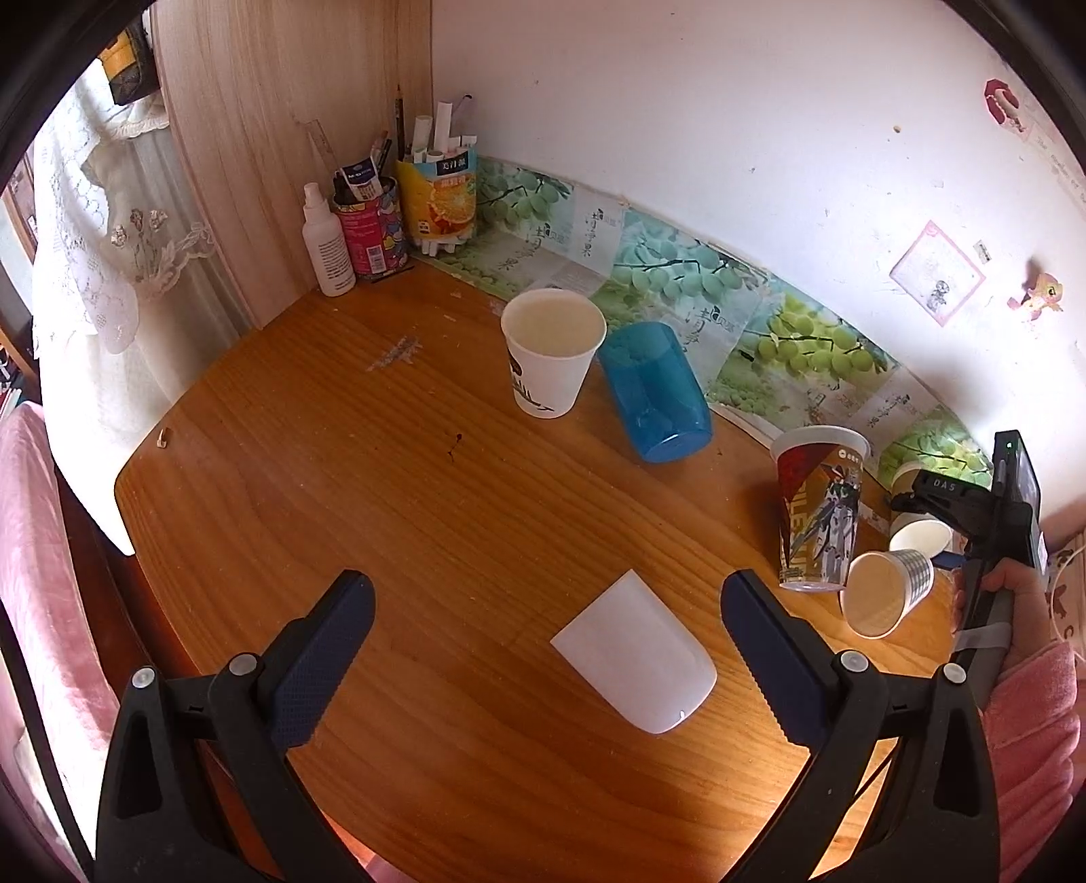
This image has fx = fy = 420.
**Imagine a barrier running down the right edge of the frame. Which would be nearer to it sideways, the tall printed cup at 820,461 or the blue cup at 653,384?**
the tall printed cup

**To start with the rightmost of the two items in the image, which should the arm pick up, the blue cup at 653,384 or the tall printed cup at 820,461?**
the tall printed cup

